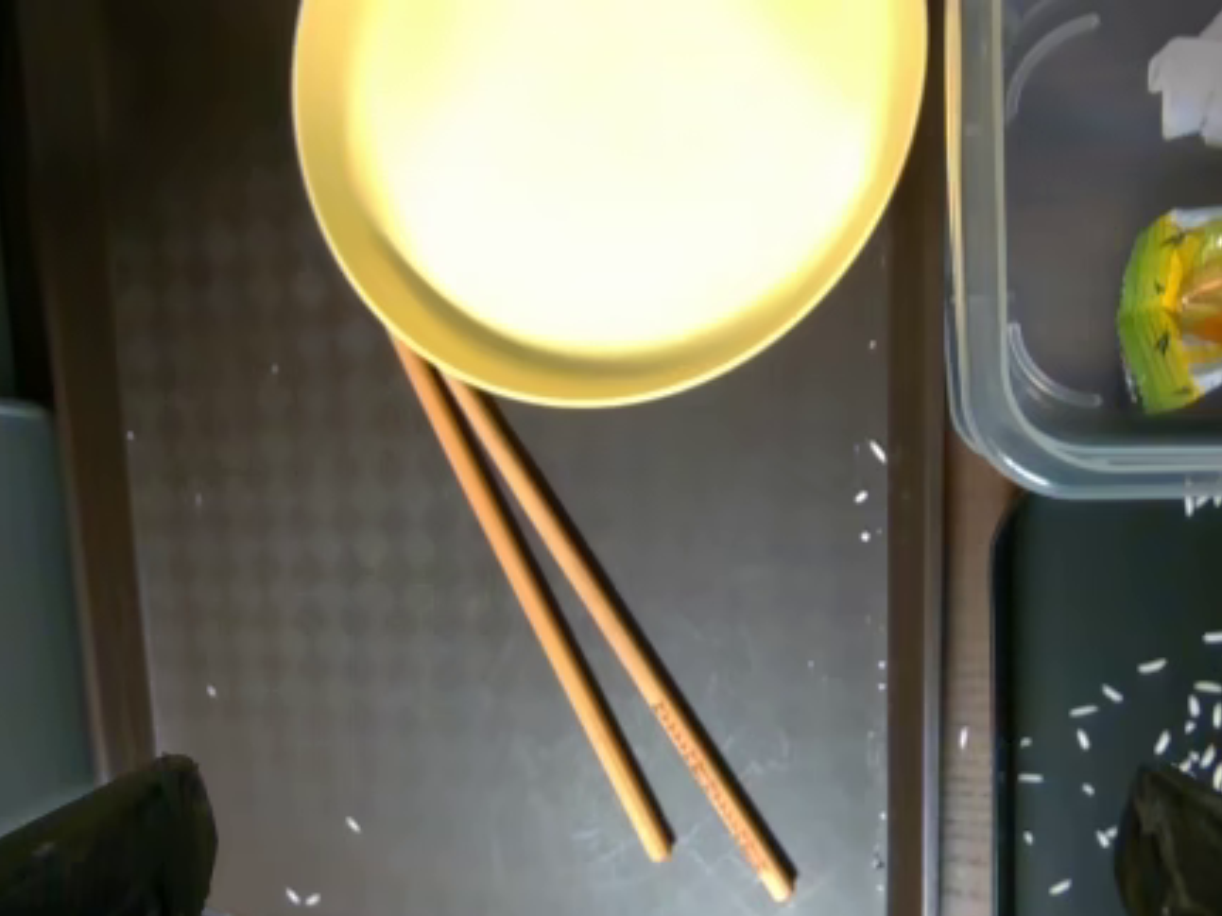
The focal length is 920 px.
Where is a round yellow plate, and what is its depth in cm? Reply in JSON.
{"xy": [599, 168], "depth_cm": 27.7}
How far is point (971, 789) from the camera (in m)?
0.272
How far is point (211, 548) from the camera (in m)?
0.333
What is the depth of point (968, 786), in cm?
27.2
